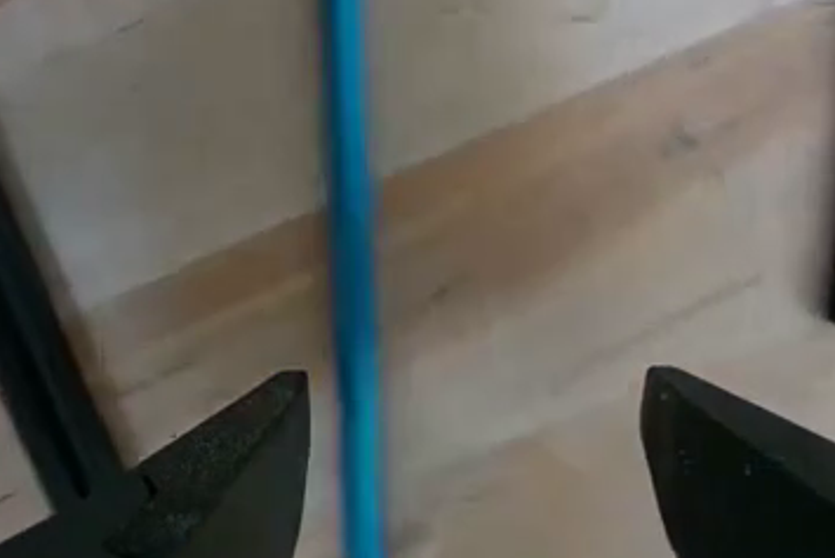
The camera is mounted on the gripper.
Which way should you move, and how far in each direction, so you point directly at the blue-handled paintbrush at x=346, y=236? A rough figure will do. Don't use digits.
two centimetres to the left and two centimetres up
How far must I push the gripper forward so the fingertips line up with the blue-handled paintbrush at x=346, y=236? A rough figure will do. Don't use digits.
one centimetre
